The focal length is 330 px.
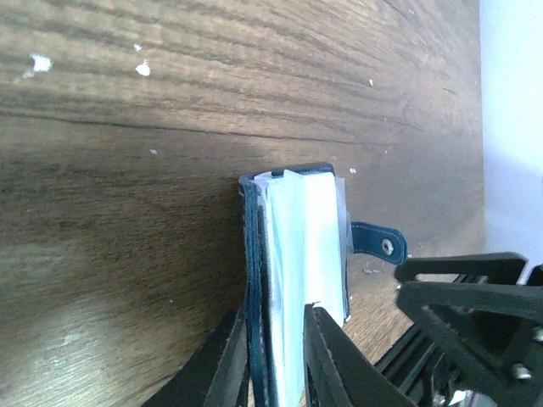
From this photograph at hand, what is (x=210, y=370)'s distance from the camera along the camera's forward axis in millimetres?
60

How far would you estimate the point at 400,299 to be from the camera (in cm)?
18.4

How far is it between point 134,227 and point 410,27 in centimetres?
33.3

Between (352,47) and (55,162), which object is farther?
(352,47)

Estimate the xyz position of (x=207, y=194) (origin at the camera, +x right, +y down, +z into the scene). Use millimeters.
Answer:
(-29, -5, 145)

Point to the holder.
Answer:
(297, 246)

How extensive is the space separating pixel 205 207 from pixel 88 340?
65 millimetres

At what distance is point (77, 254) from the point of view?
10.7 cm

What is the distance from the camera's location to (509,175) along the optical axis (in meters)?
0.602

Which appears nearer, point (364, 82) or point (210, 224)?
point (210, 224)

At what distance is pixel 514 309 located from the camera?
152mm

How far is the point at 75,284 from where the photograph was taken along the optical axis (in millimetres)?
106

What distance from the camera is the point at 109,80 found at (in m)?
0.114

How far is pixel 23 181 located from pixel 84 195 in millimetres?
17

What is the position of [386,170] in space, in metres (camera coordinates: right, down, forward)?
(0.095, -0.031, 0.283)

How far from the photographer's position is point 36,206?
0.098 m

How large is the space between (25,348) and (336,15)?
0.796ft

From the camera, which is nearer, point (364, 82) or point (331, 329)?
point (331, 329)
